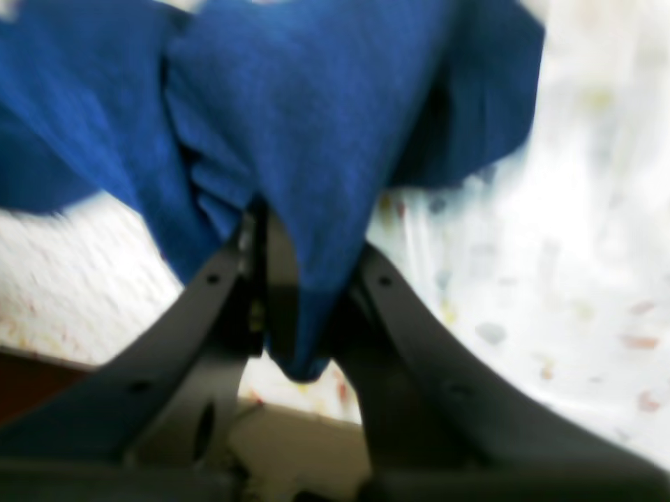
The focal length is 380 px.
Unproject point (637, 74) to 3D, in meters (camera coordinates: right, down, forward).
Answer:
(0.101, -0.059, 0.138)

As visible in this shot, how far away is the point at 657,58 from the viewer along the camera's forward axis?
5.32 inches

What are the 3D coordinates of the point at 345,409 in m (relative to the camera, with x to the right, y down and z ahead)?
(0.006, 0.110, 0.266)

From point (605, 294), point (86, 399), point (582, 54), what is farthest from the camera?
point (605, 294)

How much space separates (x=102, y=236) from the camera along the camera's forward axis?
0.281 metres

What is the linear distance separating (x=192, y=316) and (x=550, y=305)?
0.562ft

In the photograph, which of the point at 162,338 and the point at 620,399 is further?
the point at 620,399

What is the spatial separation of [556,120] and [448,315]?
103mm

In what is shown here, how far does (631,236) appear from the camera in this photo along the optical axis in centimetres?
16.1

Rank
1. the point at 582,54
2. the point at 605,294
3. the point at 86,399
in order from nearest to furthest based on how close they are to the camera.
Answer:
the point at 86,399, the point at 582,54, the point at 605,294

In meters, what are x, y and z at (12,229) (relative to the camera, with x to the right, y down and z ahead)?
(-0.296, -0.020, 0.322)

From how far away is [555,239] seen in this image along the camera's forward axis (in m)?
0.171

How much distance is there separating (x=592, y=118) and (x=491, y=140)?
0.128 ft

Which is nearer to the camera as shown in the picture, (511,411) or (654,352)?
(511,411)

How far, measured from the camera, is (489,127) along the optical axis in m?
0.140

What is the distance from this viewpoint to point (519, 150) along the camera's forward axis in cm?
16.0

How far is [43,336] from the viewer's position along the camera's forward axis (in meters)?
0.400

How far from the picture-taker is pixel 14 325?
0.416 m

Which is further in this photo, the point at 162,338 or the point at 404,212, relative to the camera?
the point at 404,212

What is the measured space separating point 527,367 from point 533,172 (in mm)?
103

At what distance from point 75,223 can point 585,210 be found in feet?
1.078

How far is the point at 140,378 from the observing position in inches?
2.18

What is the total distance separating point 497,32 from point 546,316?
0.127m
